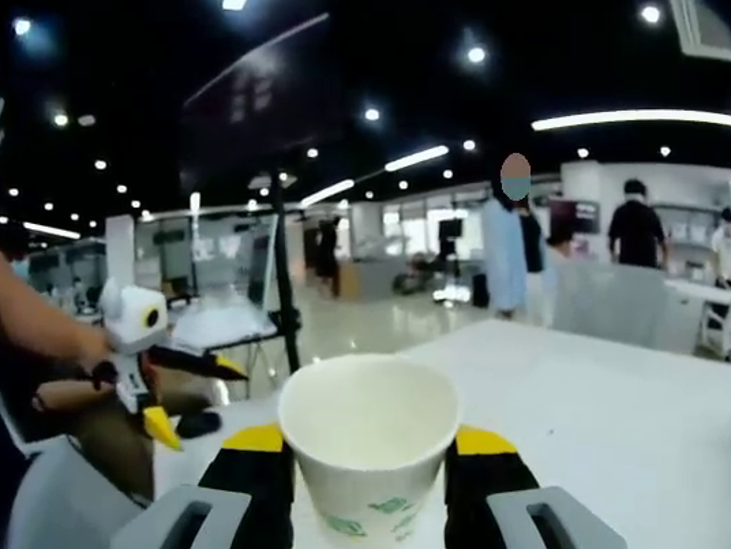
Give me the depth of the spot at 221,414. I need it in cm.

49.5

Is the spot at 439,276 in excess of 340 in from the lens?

No.

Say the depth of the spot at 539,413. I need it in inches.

16.8

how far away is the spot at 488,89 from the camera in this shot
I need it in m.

2.582

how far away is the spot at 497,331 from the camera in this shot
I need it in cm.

94.7

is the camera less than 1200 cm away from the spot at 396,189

Yes.

